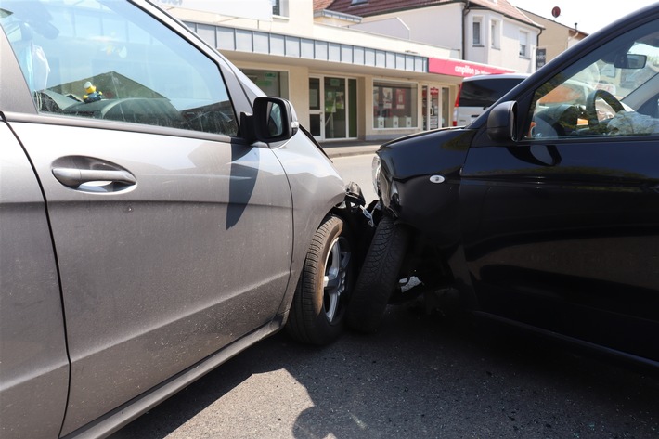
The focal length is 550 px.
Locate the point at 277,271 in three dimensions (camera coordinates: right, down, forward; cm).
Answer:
(-25, 25, 260)

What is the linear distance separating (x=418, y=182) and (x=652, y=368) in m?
1.36

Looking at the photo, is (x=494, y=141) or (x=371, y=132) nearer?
(x=494, y=141)

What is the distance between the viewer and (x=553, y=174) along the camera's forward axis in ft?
7.84

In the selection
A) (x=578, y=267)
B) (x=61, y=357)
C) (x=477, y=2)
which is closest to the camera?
(x=61, y=357)

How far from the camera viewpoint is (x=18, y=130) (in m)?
1.52

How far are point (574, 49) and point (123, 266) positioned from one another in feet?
7.00

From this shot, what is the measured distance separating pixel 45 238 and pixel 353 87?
23196 mm

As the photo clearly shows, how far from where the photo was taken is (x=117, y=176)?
1.74 meters

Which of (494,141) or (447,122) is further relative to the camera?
(447,122)

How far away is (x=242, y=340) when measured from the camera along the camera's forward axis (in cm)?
247

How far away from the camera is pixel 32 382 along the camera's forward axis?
1486mm

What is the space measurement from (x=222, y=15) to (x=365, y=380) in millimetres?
15528

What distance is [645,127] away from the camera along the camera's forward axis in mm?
2297

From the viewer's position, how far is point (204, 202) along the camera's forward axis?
2107 mm

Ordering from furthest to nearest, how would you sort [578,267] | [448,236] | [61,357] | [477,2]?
[477,2], [448,236], [578,267], [61,357]

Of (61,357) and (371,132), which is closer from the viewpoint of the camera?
(61,357)

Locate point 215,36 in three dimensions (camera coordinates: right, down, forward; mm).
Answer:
(-3082, -4956, 14883)

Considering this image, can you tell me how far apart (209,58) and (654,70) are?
6.67 feet

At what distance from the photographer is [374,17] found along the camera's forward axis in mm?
31984

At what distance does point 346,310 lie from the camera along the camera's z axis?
3.34m

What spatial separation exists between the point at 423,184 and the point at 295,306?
3.10ft

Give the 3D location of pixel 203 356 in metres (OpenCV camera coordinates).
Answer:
(-0.51, 0.55, 2.22)
